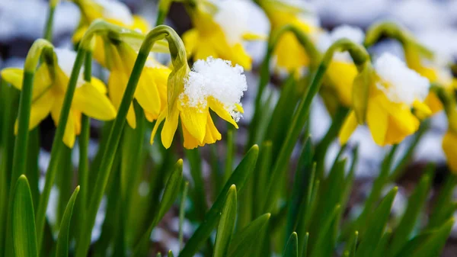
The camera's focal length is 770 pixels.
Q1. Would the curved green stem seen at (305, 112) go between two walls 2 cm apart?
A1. yes

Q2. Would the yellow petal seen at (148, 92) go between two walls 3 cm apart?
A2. yes

